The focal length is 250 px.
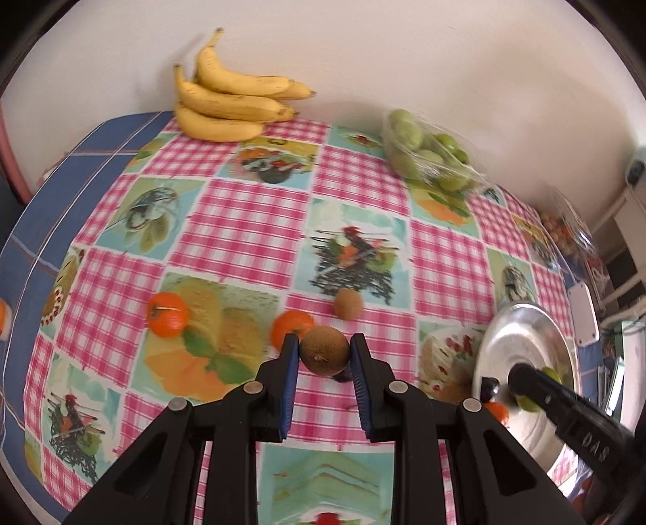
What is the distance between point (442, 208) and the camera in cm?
31.3

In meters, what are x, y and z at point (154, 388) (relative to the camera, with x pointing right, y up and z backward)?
(-0.139, -0.092, -0.156)

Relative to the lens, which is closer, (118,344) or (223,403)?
(223,403)

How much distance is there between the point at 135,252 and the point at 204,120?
226mm

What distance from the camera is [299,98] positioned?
0.33 meters

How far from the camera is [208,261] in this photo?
0.721 ft

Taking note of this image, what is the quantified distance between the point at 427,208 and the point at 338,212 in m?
0.13

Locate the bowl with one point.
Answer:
(525,360)

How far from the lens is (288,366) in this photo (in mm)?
95

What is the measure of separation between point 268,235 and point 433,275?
18.3cm

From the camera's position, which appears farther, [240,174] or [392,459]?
[240,174]

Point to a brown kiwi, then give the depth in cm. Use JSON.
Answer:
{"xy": [324, 350], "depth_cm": 11.4}

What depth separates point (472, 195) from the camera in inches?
12.79

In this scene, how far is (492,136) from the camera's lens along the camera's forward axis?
0.34 metres

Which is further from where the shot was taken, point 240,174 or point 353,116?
point 353,116

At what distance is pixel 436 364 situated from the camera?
20.9 cm

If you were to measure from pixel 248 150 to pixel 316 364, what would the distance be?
0.31 meters

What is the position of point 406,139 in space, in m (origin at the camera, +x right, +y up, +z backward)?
(0.115, 0.187, -0.285)

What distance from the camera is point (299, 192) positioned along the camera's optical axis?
0.910 feet
